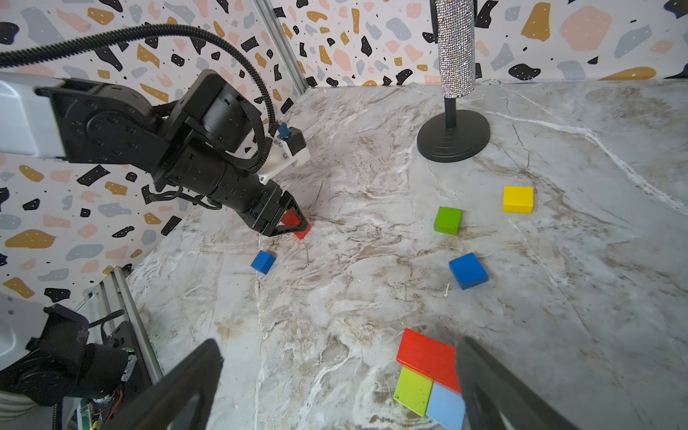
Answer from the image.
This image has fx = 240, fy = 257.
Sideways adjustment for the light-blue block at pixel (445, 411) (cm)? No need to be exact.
10 centimetres right.
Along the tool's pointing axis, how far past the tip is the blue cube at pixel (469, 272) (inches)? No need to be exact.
6 inches.
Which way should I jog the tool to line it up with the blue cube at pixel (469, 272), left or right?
Right.
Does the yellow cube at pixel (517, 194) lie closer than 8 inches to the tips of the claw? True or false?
False.
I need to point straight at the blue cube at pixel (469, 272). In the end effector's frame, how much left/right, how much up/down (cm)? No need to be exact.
15 centimetres right and 9 centimetres down.
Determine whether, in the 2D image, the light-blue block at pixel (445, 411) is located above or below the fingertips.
Below.
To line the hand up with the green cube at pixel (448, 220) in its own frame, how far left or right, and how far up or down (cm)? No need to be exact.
15 centimetres right and 6 centimetres down.
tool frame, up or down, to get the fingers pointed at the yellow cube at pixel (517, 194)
Down.
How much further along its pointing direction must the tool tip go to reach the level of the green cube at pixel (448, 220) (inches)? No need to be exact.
9 inches.
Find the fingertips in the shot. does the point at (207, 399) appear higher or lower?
Lower.
